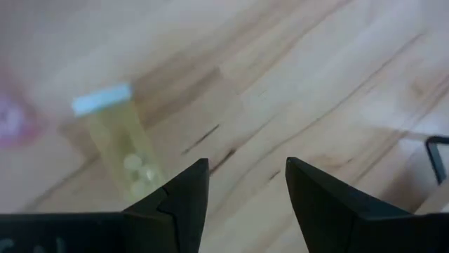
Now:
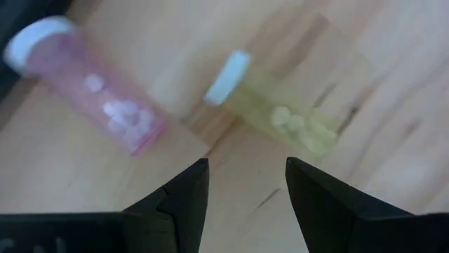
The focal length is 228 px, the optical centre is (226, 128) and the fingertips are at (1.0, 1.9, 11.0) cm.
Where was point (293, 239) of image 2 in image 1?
out of view
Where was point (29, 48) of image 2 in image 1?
out of view
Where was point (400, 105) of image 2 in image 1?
[268, 155]
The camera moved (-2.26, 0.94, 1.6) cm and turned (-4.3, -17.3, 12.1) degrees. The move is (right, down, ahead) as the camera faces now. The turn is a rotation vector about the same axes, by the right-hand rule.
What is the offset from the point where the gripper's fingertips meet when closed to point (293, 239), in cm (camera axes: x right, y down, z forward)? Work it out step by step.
Same point in image 1: out of view, so can't triangulate
Depth ≈ 13.7 cm
Right of the camera = (x - centre x) × depth / focal length = (293 - 226) × 13.7 / 228 = 4.0 cm
Down from the camera = (y - centre y) × depth / focal length = (239 - 128) × 13.7 / 228 = 6.7 cm
From the fingertips = (right, down, depth) - fingertips = (4.0, 6.7, 13.7) - (1.0, 1.9, 11.0) = (3.0, 4.8, 2.7) cm
Would closing now pinch that exact spot? no
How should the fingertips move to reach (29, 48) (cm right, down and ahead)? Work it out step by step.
Same point in image 1: out of view, so can't triangulate
Depth ≈ 9.6 cm
Right of the camera ≈ -8.5 cm
Down from the camera ≈ -3.4 cm
From the fingertips = (right, down, depth) - fingertips = (-8.5, -3.4, 9.6) - (1.0, 1.9, 11.0) = (-9.5, -5.3, -1.4) cm
Would closing now pinch that exact spot? no
